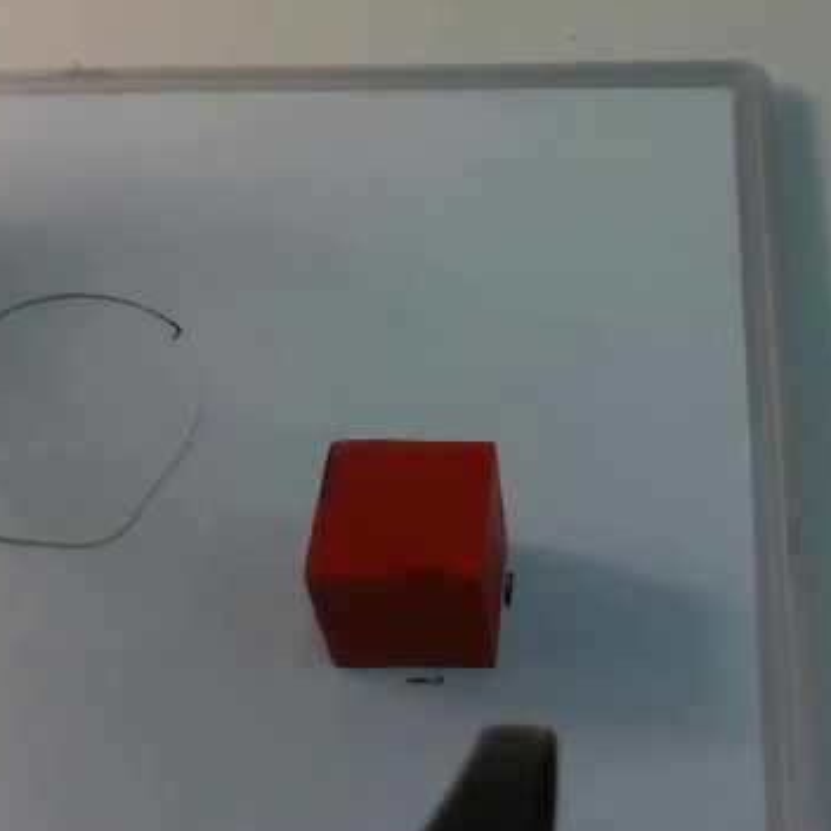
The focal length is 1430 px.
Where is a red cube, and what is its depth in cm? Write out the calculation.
Pixel: (407, 558)
Edge pixels: (406, 442), (406, 666)
Size in pixels = 666 − 442 = 224 px
Physical size ≈ 6.7 cm
Distance = focal length × physical size / size in pixels = 1430 × 6.7 / 224 = 42.8 cm
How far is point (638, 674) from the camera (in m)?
0.429
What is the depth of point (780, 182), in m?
0.586
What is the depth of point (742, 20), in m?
0.663
